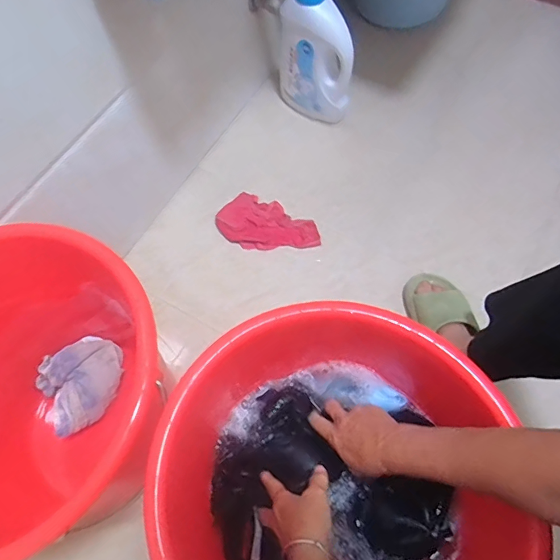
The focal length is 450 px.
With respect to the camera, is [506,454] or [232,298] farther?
[232,298]

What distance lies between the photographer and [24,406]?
71.8cm

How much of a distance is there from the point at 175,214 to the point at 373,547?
71.7cm

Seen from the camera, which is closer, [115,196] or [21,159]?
[21,159]

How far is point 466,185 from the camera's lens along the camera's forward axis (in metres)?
0.96

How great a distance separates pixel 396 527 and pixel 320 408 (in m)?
0.16

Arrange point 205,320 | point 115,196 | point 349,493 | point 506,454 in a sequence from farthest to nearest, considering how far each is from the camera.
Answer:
1. point 205,320
2. point 115,196
3. point 349,493
4. point 506,454

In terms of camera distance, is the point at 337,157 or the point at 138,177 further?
the point at 337,157

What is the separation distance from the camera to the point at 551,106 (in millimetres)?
1203

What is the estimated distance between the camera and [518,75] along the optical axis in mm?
1232

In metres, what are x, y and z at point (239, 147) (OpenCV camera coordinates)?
(-0.093, -0.304, 1.023)

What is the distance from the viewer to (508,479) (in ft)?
1.16

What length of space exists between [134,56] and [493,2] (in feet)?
3.37

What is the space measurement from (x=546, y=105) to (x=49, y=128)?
123.3 centimetres

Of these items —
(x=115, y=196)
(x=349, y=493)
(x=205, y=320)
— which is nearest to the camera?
(x=349, y=493)

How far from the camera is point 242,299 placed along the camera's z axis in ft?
2.79

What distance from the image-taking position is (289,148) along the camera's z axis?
1040mm

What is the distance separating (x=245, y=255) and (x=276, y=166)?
261mm

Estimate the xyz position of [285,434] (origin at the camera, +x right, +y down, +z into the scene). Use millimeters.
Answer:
(7, 198, 570)

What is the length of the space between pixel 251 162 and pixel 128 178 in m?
0.34

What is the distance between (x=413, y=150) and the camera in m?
1.02

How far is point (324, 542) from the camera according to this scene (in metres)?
0.42

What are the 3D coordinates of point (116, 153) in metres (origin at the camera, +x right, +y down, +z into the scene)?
(-0.266, -0.205, 0.725)
